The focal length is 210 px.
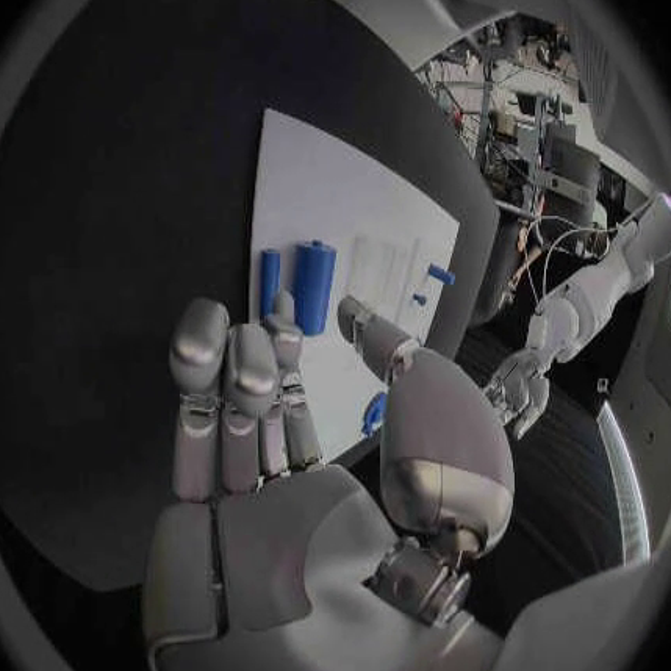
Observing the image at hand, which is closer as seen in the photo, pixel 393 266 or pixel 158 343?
pixel 158 343

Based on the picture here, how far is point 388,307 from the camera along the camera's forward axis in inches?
11.26

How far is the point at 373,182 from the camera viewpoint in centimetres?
18.8

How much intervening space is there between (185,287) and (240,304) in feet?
0.15

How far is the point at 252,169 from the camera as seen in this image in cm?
12.4

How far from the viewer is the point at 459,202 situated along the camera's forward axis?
328 millimetres

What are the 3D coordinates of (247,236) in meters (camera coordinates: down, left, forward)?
(-0.059, 0.064, 0.141)

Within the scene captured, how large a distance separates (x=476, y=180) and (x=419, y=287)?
0.871 ft

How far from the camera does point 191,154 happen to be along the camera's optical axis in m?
0.09

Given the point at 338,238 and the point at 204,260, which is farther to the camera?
the point at 338,238

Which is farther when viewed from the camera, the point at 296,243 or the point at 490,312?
the point at 490,312

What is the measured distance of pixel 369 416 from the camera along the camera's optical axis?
0.37 m

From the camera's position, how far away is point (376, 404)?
37.1 centimetres

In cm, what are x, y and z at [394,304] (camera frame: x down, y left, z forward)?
(-3.6, -8.5, 29.3)

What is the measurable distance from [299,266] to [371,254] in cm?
9.7

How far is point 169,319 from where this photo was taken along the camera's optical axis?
124 millimetres

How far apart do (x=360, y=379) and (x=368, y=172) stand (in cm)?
22.3

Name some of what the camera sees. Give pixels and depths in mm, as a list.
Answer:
- cylinders (312, 285): 162 mm
